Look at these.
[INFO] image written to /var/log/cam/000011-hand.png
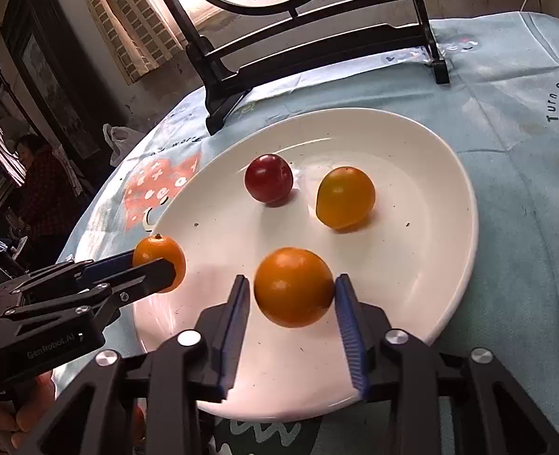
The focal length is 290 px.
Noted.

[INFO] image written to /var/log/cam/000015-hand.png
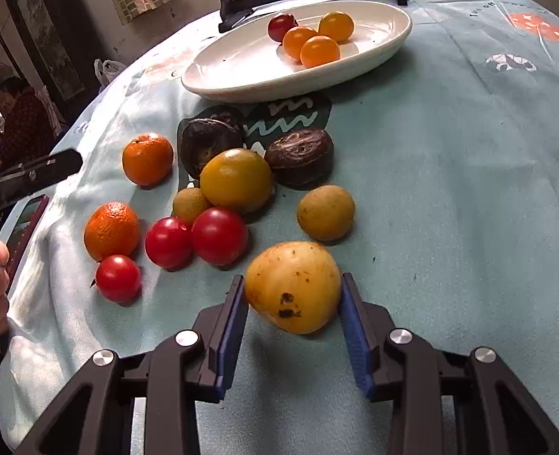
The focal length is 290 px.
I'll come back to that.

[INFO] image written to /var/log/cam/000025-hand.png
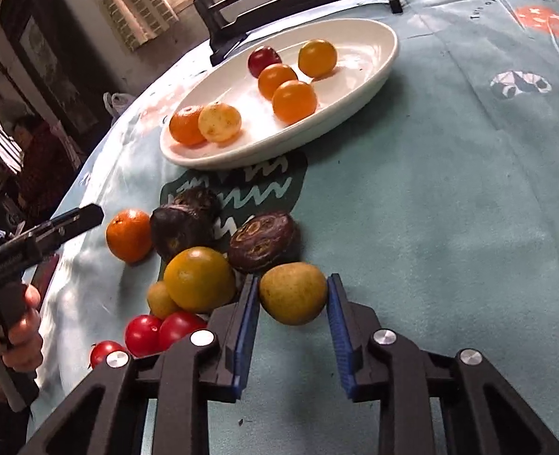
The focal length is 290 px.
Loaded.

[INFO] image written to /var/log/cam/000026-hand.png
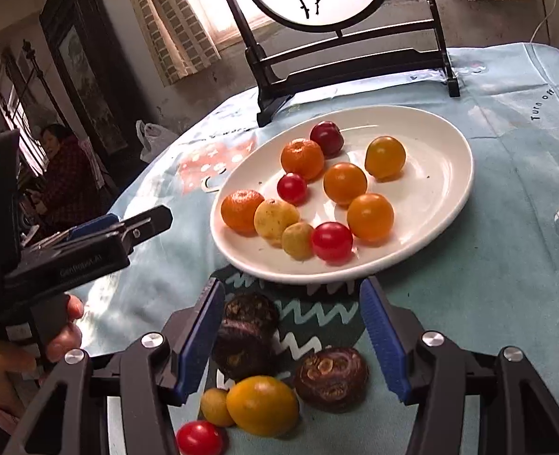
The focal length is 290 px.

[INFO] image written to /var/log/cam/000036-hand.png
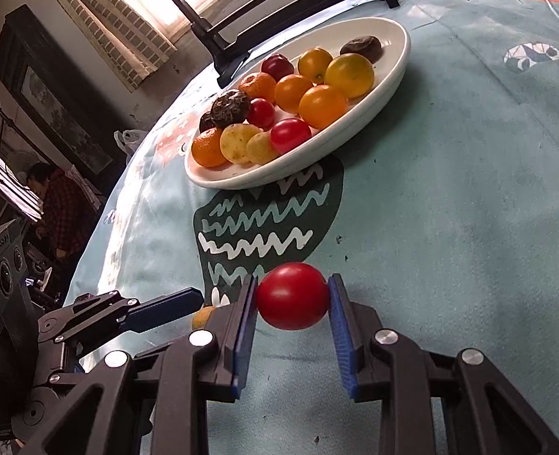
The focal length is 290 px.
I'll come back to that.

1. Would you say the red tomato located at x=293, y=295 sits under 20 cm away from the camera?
yep
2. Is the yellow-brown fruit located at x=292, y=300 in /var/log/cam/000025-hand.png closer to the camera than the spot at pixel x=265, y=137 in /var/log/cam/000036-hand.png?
yep
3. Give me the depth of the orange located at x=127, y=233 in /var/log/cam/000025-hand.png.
~21 cm
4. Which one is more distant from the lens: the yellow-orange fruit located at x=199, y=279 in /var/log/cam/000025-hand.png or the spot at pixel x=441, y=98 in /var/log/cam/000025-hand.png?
the spot at pixel x=441, y=98 in /var/log/cam/000025-hand.png
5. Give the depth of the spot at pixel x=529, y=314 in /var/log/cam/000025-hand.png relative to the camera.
~8 cm
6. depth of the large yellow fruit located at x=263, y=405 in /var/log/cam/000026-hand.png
~13 cm
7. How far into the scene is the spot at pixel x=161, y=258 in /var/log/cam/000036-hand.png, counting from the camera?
~28 cm
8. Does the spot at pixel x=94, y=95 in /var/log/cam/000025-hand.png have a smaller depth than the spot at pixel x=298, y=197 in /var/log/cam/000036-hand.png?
nope
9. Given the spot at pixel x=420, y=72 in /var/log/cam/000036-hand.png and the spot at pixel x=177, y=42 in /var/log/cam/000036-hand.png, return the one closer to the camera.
the spot at pixel x=420, y=72 in /var/log/cam/000036-hand.png
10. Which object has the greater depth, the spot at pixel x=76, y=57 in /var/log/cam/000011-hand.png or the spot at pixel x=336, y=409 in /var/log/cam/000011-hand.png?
the spot at pixel x=76, y=57 in /var/log/cam/000011-hand.png
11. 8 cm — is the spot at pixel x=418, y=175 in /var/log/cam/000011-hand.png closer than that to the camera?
nope
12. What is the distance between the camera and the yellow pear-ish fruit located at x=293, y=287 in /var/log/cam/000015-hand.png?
~10 cm
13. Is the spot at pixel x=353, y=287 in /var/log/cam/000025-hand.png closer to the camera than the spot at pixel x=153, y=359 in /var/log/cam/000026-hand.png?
nope
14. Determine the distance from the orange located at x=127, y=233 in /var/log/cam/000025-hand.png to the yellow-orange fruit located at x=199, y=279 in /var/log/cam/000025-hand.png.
~11 cm
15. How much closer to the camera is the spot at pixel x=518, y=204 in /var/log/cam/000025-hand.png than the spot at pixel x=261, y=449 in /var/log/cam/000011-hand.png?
2 cm
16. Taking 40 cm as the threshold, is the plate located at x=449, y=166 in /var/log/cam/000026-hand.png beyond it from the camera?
nope
